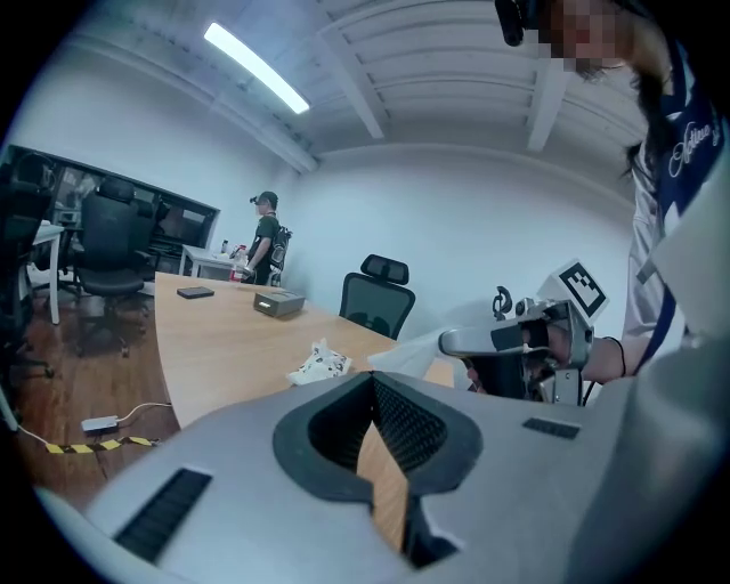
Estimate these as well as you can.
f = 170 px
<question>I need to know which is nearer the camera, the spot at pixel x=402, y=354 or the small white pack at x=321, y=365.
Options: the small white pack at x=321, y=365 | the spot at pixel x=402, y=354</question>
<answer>the spot at pixel x=402, y=354</answer>
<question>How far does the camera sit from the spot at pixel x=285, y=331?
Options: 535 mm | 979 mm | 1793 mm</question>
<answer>535 mm</answer>
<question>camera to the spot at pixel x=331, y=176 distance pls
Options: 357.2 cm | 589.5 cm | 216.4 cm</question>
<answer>216.4 cm</answer>
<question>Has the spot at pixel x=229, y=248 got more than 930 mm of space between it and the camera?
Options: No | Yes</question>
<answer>Yes</answer>
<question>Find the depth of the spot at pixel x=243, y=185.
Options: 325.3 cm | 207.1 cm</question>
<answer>207.1 cm</answer>
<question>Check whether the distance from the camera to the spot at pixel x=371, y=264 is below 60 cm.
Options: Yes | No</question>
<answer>No</answer>
